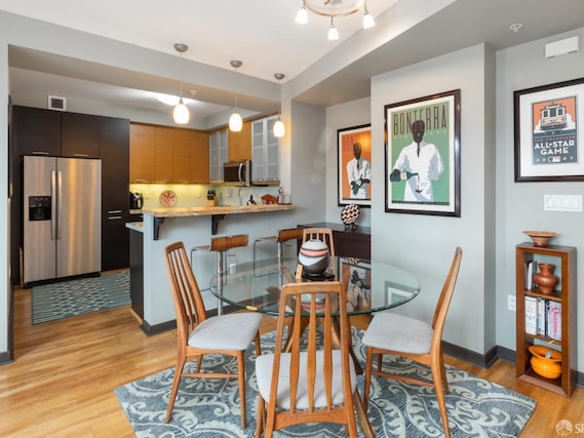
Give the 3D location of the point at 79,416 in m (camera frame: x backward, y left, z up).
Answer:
(-2.02, 1.24, -1.15)

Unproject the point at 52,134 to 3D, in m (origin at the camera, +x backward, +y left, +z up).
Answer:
(-4.96, 3.42, 1.20)

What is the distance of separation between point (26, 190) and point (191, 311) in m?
4.03

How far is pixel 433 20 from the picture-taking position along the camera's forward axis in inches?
86.7

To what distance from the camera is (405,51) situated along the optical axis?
2695mm

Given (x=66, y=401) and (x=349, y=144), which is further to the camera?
(x=349, y=144)

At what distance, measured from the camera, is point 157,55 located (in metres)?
3.27

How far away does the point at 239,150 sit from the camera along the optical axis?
5563 mm

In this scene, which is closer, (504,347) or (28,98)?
(504,347)

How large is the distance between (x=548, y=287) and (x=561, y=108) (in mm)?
1239

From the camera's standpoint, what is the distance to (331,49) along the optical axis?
325 cm

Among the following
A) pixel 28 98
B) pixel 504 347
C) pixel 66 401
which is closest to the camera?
pixel 66 401

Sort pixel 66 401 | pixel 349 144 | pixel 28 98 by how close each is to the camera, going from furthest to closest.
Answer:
pixel 28 98 > pixel 349 144 > pixel 66 401

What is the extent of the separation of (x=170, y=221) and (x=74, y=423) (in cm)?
174

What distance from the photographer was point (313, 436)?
182 cm

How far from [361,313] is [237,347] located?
72 cm

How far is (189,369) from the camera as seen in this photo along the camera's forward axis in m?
2.57

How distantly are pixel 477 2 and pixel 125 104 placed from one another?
17.4 feet

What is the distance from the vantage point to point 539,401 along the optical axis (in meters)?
2.13

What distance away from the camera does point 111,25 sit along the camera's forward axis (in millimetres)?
2797

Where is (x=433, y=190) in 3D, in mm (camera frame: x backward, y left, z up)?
(-2859, -1186, 241)

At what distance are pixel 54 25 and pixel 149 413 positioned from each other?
2.97 meters

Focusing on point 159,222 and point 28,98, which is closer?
point 159,222
